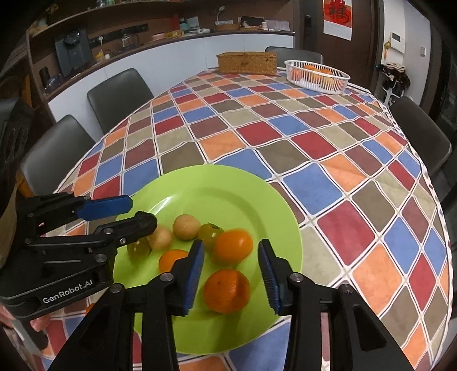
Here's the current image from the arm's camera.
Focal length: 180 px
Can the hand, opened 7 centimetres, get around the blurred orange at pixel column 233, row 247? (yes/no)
Yes.
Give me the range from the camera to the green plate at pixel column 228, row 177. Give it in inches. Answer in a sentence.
Seen from the camera, the green plate at pixel column 228, row 177 lies at a depth of 9 inches.
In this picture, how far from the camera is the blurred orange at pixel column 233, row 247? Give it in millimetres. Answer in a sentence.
The blurred orange at pixel column 233, row 247 is at a depth of 151 millimetres.
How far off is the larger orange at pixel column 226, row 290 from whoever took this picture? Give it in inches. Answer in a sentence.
The camera sees the larger orange at pixel column 226, row 290 at a depth of 5 inches.
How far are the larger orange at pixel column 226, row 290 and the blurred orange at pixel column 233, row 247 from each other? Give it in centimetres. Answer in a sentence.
The distance from the larger orange at pixel column 226, row 290 to the blurred orange at pixel column 233, row 247 is 4 centimetres.
